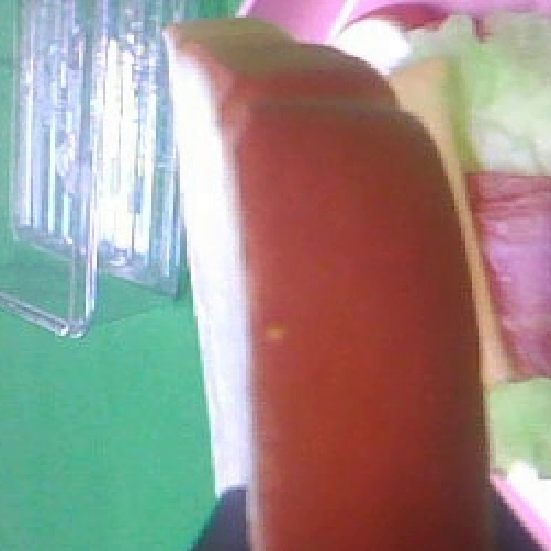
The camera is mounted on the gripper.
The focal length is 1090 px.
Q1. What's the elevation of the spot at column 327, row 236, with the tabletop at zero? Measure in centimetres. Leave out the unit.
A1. 20

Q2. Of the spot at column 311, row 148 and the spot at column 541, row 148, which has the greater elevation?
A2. spot at column 311, row 148

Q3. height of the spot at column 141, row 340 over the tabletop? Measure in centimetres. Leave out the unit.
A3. 0

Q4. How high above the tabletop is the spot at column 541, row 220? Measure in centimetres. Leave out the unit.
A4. 3

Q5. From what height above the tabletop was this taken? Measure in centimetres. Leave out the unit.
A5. 26

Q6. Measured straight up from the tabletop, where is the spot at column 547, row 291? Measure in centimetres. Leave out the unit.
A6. 4

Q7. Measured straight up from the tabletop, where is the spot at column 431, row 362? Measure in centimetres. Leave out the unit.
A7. 19

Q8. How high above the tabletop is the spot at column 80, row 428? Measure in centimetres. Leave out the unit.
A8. 0

